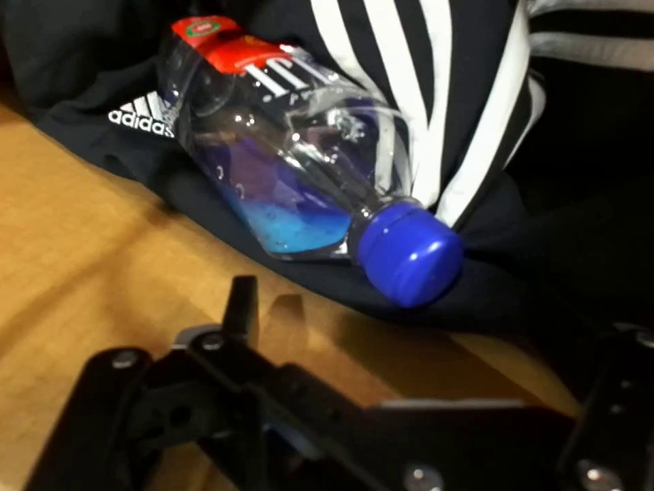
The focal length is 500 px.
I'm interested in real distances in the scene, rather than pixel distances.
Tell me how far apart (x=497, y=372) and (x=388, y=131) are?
0.107 metres

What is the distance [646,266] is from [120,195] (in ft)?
0.679

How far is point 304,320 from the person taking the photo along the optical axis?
19.1 cm

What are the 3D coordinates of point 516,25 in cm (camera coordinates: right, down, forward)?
(6.6, -7.7, 17.8)

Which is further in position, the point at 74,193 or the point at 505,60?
the point at 74,193

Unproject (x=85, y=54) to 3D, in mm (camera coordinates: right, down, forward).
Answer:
(-114, -90, 230)

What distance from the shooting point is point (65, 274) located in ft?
0.543

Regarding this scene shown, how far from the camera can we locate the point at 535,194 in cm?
19.7

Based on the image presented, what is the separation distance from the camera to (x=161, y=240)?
0.204 m

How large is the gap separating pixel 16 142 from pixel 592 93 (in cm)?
24.5

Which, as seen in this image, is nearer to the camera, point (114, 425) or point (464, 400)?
point (114, 425)

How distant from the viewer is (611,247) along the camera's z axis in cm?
17.0

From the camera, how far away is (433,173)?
0.596 feet

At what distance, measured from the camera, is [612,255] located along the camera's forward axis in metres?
0.171

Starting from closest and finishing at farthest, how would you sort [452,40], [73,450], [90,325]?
[73,450] → [90,325] → [452,40]

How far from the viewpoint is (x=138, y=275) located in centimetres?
17.9

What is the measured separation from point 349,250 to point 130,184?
0.126 meters

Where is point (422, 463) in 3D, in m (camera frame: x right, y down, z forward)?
(0.014, 0.032, 0.073)

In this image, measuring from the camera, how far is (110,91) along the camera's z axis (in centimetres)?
25.2

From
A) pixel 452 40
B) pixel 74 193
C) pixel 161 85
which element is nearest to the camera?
pixel 452 40

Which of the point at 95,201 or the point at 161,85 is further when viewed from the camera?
the point at 161,85

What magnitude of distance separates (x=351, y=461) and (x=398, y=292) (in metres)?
0.084

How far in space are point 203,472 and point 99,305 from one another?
6.7 cm
